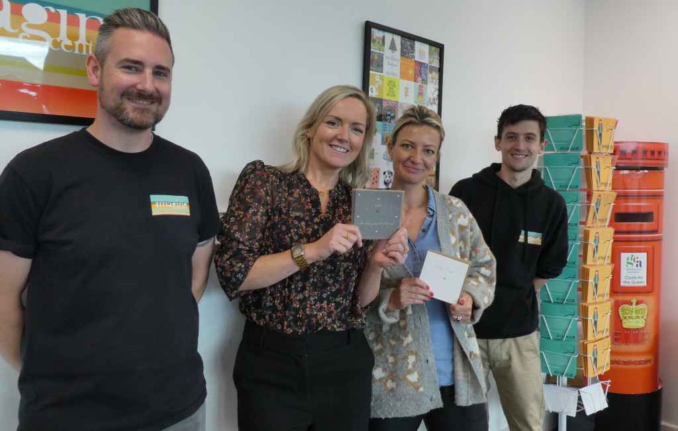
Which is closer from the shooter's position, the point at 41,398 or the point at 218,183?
the point at 41,398

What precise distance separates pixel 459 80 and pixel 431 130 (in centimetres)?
109

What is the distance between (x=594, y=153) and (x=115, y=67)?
2.78m

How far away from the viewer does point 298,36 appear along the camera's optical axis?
80.4 inches

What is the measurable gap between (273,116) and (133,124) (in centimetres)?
82

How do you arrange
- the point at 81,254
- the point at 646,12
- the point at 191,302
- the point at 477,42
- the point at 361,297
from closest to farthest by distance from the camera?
the point at 81,254
the point at 191,302
the point at 361,297
the point at 477,42
the point at 646,12

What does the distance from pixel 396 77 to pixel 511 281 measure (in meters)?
1.20

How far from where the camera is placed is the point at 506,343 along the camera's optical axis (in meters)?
2.47

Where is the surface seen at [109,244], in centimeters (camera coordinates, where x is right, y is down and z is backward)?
(-56, 7, -118)

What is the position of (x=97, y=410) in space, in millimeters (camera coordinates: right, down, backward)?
(-593, 480, -1184)

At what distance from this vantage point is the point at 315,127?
1683mm

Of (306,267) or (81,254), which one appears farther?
(306,267)

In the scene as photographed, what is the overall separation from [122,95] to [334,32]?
1.23m

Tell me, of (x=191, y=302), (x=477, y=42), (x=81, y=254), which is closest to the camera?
(x=81, y=254)

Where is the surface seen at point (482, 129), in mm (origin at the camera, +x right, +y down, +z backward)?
(909, -546, -3053)

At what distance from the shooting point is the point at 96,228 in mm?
1171

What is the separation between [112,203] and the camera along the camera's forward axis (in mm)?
1205

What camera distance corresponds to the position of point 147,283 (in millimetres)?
1242

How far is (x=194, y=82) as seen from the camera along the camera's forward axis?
5.73ft

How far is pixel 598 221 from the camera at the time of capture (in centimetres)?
301

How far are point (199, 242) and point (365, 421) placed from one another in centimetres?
85

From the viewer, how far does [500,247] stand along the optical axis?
2.48 meters

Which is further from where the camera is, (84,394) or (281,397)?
(281,397)
